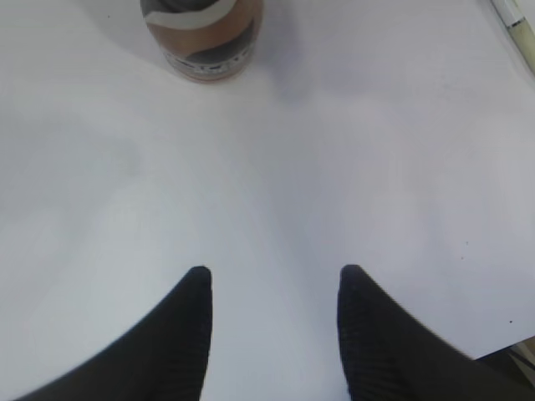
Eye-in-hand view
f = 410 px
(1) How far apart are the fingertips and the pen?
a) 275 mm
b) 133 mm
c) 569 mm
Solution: a
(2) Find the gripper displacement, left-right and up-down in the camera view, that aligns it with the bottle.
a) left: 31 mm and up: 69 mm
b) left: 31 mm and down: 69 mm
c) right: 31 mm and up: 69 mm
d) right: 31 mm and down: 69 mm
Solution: a
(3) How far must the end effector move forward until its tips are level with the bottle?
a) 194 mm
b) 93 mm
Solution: b
